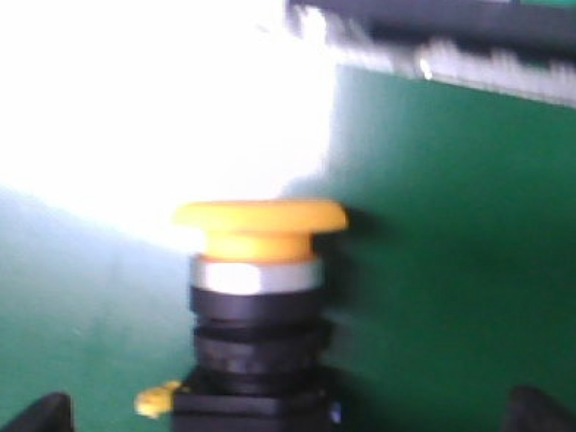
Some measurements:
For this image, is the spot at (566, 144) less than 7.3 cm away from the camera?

no

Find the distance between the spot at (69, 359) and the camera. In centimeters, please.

18.2 cm

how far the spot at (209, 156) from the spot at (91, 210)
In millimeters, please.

33 mm

